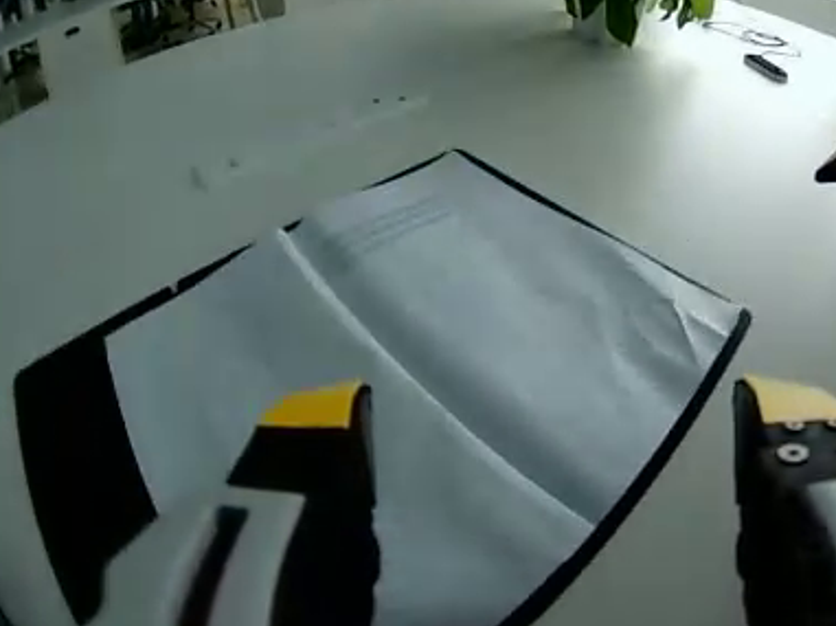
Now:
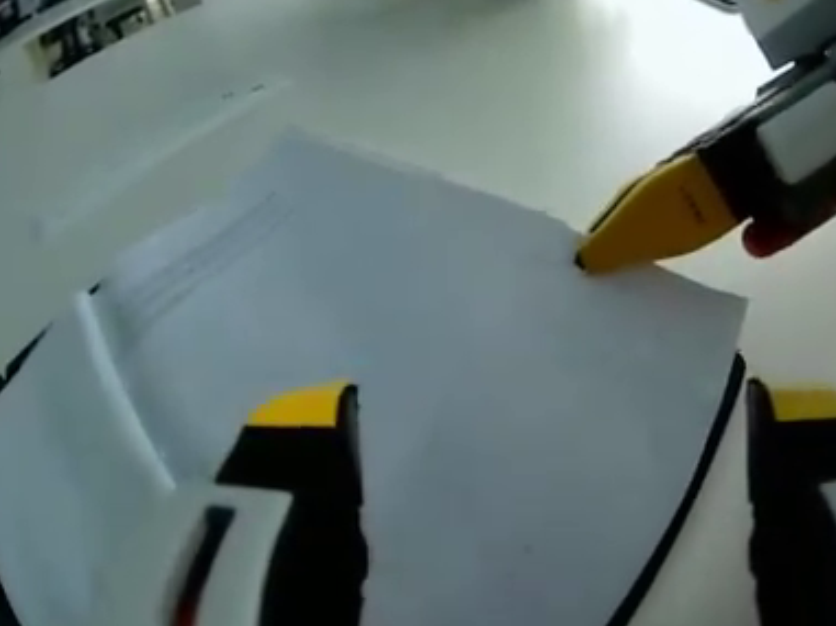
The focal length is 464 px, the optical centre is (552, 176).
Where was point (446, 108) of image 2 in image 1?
[562, 139]
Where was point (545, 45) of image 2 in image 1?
[630, 98]
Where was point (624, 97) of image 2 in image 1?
[688, 148]
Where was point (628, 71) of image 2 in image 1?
[692, 128]
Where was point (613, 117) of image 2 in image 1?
[680, 161]
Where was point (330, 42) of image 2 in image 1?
[456, 70]
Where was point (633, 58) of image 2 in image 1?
[696, 117]
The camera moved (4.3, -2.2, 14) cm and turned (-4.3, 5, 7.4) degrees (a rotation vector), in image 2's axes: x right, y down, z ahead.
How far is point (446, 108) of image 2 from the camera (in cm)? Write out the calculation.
Match in image 1: (562, 139)
Lens distortion: small
Corrected for the turn = (562, 139) rotated by (4.3, -5, -7.4) degrees = (514, 105)
Parallax in x = 514 - 446 = 68 px
Pixels from centre = 514 - 552 = -38 px
Depth = (focal length * move right - pixels from centre * move ahead) / parallax = (464 * 4.3 - (-38) * 14) / 68 = (1995.2 - (-532)) / 68 = 2527.2 / 68 = 37.2 cm
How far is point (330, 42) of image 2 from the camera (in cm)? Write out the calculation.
Match in image 1: (456, 70)
Lens distortion: too large to triangulate
Estimated depth: about 48.0 cm
